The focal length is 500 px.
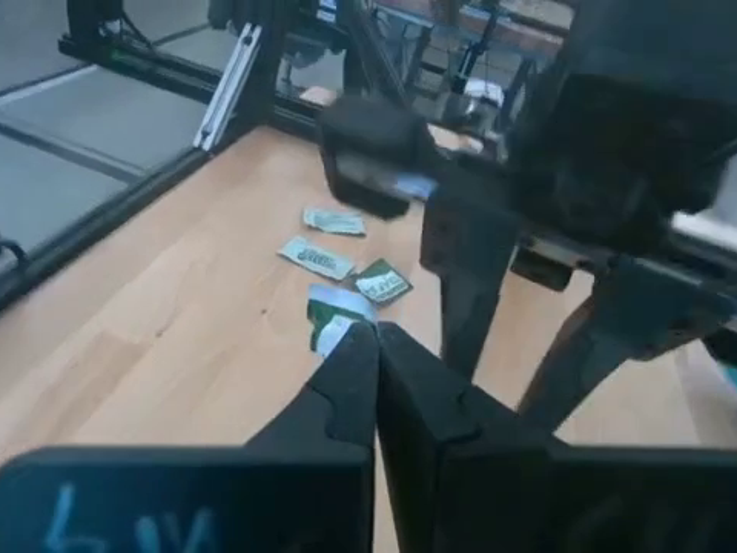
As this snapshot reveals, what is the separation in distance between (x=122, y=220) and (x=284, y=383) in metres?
0.20

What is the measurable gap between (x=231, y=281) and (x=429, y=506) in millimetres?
321

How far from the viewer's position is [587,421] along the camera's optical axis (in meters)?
0.36

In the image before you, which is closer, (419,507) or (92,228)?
(419,507)

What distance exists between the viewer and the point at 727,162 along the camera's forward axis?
0.15 meters

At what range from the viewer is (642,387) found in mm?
400

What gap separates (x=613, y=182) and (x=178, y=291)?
0.29m

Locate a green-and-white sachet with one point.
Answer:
(327, 321)

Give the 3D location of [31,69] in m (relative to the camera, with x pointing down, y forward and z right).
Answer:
(-1.037, 2.329, -1.688)

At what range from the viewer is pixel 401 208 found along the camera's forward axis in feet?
0.69

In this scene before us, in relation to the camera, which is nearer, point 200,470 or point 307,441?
point 200,470

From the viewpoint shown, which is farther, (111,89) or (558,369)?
(111,89)

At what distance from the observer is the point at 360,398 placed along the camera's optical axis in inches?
2.83

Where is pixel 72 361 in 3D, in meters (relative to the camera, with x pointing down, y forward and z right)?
(0.050, 0.277, -0.174)

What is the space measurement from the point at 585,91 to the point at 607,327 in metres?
0.07

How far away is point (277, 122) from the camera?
589 mm

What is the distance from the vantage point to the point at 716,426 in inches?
15.29

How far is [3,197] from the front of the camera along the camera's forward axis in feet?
5.15
